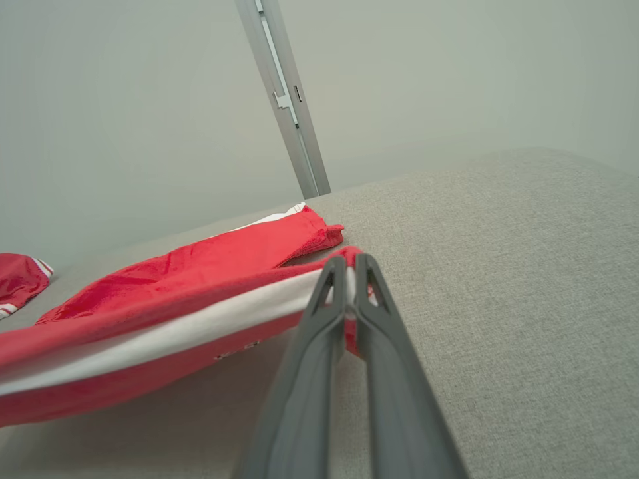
### What is the depth value of the spot at (445,143)? [mm]
The camera sees the spot at (445,143) at a depth of 778 mm.

### What is the depth value of the spot at (554,249)? [mm]
The camera sees the spot at (554,249) at a depth of 272 mm.

### What is the depth value of the spot at (390,46)? [mm]
The camera sees the spot at (390,46) at a depth of 678 mm.

